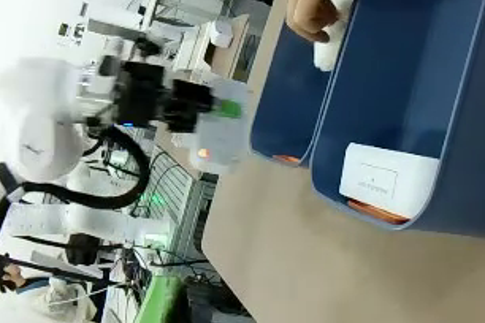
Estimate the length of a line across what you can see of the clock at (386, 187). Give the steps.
True size ≈ 4.8 cm
Endpoints: (382, 211), (394, 150)
Size in pixels = √((394 − 382)² + (211 − 150)²) = 62 px
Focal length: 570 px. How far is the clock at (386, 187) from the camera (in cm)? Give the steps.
Depth = focal length × true size ÷ size in pixels = 570 × 4.8 ÷ 62 = 44.1 cm
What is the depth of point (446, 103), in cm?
52.7
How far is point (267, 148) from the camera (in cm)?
72.1
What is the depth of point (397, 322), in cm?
51.4
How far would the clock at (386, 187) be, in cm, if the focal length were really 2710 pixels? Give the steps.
Depth = focal length × true size ÷ size in pixels = 2710 × 4.8 ÷ 62 = 209.8 cm
